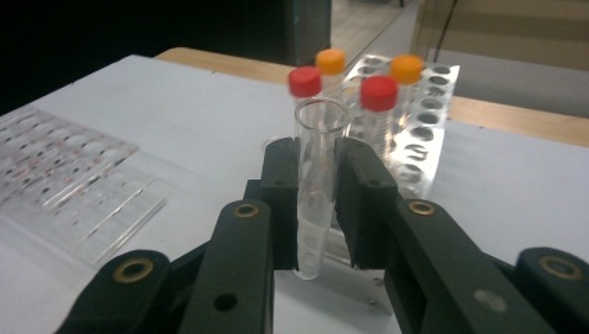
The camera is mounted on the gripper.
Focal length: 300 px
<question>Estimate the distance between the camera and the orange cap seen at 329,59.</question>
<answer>21.3 cm</answer>
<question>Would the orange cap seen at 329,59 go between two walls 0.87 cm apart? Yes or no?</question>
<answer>No</answer>
